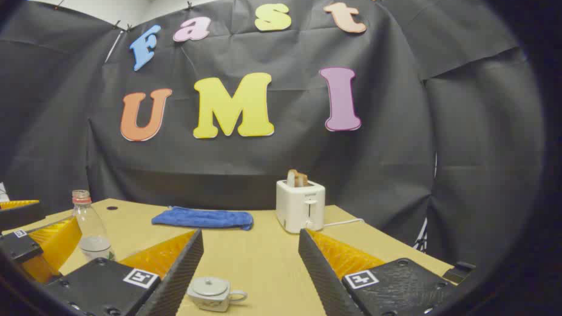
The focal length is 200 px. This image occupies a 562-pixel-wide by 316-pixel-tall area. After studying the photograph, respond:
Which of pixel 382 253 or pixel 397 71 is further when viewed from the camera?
pixel 397 71

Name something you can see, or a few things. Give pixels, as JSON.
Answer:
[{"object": "small white teapot", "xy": [213, 293]}, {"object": "bottle", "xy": [90, 226]}]

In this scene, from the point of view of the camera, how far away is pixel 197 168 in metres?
0.77

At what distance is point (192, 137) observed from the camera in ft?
2.54

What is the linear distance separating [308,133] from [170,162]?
61.8 cm

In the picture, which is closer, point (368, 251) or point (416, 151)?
point (368, 251)

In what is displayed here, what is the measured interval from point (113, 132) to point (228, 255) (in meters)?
0.95

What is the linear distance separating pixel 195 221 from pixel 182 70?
2.685ft

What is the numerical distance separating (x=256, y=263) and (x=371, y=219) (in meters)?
0.59

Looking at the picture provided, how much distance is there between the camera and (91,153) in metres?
0.72

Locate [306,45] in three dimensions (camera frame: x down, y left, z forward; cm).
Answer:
(-60.7, -14.5, 77.4)

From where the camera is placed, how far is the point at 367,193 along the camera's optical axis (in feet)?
2.50

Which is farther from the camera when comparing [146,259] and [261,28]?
[261,28]

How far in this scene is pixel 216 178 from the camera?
77.3cm

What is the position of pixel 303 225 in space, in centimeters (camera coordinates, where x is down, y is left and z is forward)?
(23.3, -7.2, 55.2)

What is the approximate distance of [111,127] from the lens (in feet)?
2.45

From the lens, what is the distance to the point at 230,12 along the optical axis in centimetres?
80.3

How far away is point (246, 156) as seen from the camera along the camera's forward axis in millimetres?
778
